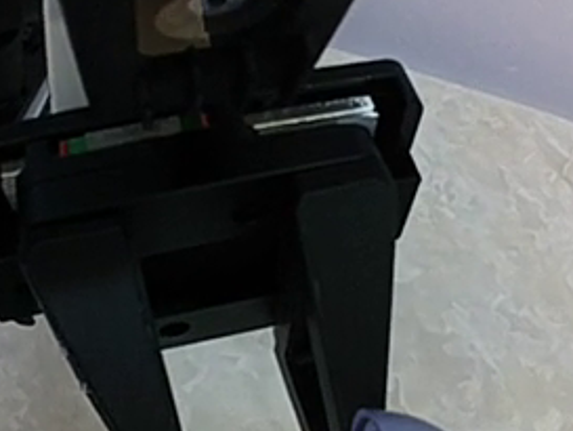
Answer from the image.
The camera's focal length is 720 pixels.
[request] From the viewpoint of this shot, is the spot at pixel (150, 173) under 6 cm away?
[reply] no
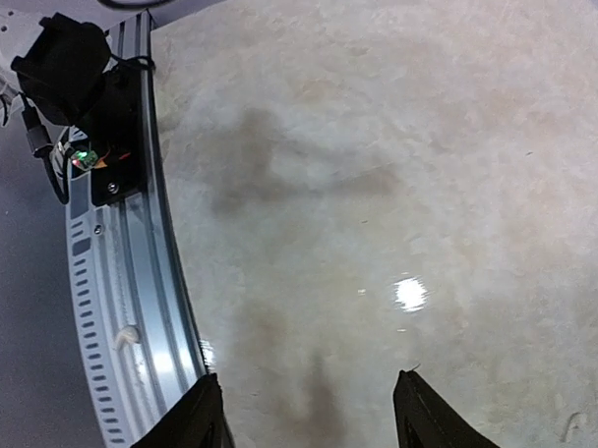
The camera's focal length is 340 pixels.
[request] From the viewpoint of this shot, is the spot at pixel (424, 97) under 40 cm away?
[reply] yes
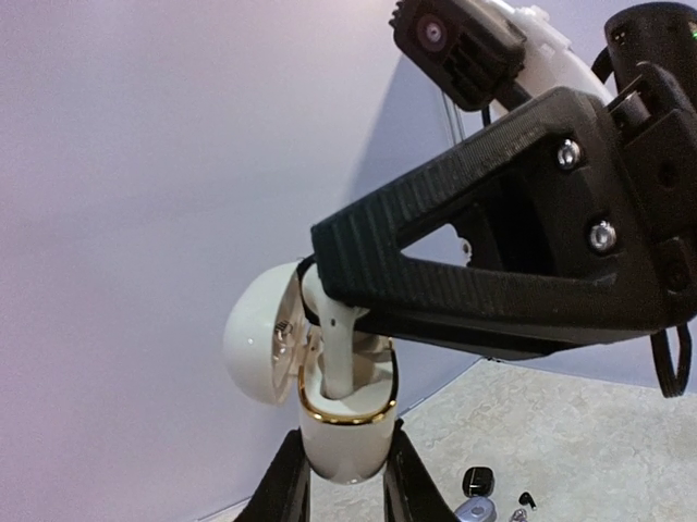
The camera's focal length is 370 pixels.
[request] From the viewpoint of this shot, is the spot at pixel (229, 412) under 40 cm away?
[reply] no
